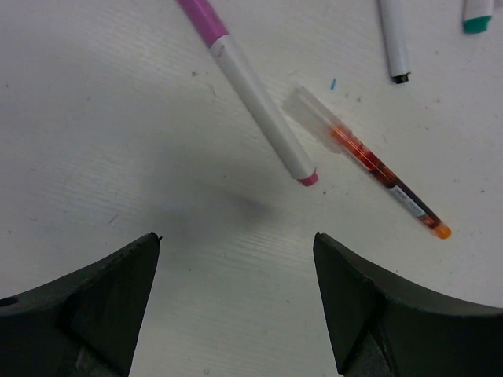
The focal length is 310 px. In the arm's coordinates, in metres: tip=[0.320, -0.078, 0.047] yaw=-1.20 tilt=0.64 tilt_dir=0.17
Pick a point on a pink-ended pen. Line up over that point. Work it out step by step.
Pink-ended pen: pixel (225, 51)
Where the gripper would land: (232, 219)
Error right in the image ≈ -0.003 m
Error up in the image ≈ 0.092 m
Image right, in the arm's axes = (cos(yaw), sin(yaw)) = (cos(-1.20), sin(-1.20)) = (0.362, -0.932)
Image up, in the arm's axes = (-sin(yaw), cos(yaw)) = (0.932, 0.362)
Move = error right × image right + error up × image up = -0.003 × (0.362, -0.932) + 0.092 × (0.932, 0.362) = (0.085, 0.036) m
New position = tip + move = (0.320, -0.078) + (0.085, 0.036) = (0.405, -0.042) m
Distance to move = √(0.085² + 0.036²) = 0.092 m
Lined up before moving (within 0.02 m)? 0.092 ≥ 0.02, so no
